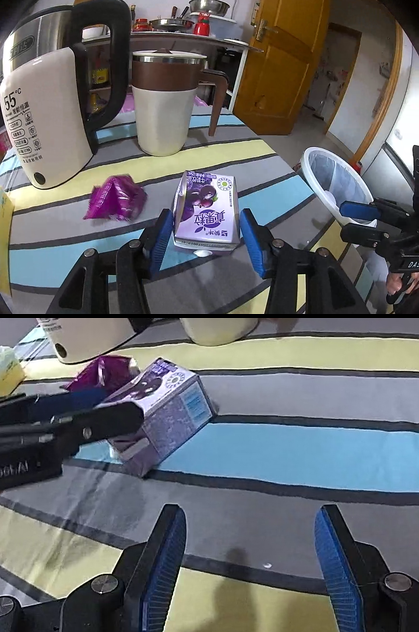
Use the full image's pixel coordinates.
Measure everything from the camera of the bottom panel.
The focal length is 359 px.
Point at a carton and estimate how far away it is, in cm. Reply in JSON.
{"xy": [161, 413], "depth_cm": 22.1}
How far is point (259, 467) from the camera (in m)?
0.210
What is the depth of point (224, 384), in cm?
27.7
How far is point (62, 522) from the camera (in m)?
0.215
